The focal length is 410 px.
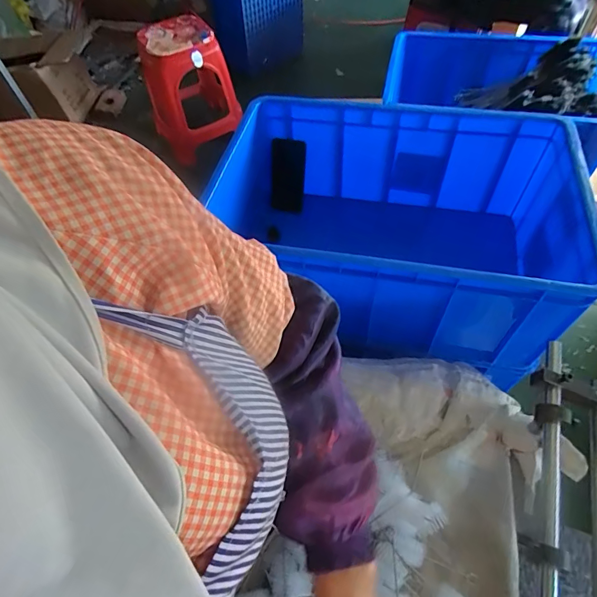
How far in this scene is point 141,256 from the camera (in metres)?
0.212

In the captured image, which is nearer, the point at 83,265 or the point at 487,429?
the point at 83,265

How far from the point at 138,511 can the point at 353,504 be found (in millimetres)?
213

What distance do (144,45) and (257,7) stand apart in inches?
37.42

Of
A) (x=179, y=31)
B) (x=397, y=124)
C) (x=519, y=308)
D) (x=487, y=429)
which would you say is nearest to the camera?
(x=487, y=429)

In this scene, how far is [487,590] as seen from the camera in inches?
16.75

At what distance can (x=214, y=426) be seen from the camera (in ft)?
0.754

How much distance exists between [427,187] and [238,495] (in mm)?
869

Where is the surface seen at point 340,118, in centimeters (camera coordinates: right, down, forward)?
(8.7, -37.4, 84.7)

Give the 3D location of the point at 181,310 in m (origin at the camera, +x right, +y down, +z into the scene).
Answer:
(-0.065, 0.007, 0.225)

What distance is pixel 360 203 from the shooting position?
3.307 ft

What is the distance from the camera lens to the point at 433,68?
4.761 feet

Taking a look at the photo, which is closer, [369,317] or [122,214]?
[122,214]

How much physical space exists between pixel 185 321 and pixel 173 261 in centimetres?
3.4

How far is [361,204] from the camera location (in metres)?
1.006

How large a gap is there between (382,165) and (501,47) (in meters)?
0.769

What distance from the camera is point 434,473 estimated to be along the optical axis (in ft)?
1.639

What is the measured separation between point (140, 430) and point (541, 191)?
88.6 centimetres

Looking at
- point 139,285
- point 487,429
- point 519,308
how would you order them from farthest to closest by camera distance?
point 519,308
point 487,429
point 139,285

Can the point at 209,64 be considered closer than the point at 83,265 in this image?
No

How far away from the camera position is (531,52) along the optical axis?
1251 millimetres

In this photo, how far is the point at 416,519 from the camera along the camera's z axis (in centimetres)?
42.0

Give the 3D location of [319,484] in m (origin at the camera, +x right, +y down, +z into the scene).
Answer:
(0.017, 0.151, 0.331)
